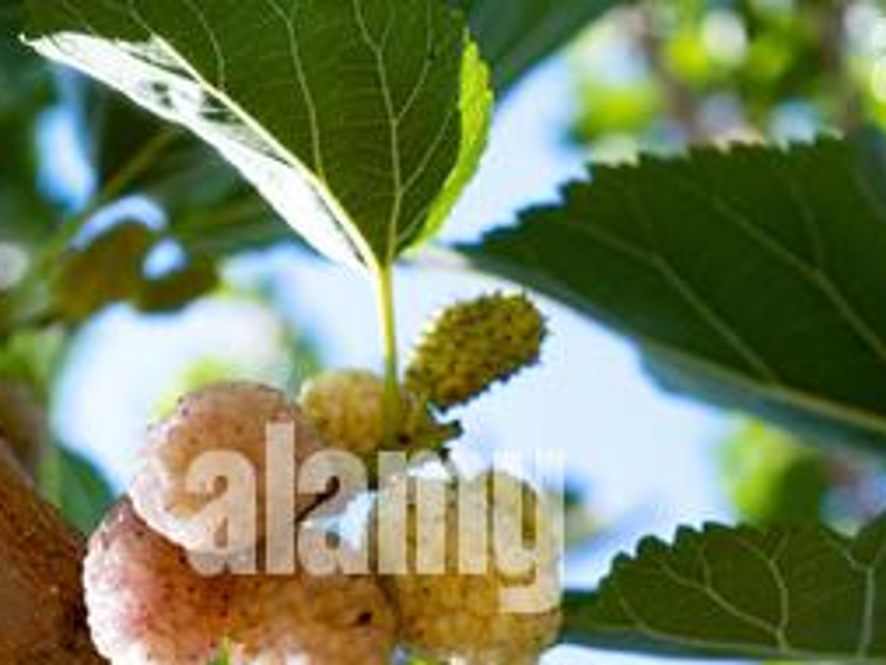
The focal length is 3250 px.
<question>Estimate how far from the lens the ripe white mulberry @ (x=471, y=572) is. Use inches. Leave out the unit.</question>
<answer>10</answer>
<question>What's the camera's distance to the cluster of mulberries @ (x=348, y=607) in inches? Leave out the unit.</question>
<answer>10</answer>
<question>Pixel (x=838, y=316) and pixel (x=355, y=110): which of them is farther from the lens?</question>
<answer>pixel (x=838, y=316)</answer>
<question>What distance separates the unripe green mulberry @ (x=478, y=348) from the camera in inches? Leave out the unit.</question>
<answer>11</answer>
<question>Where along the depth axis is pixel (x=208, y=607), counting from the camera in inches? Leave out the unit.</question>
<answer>10</answer>
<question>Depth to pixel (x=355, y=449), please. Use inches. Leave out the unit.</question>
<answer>10</answer>
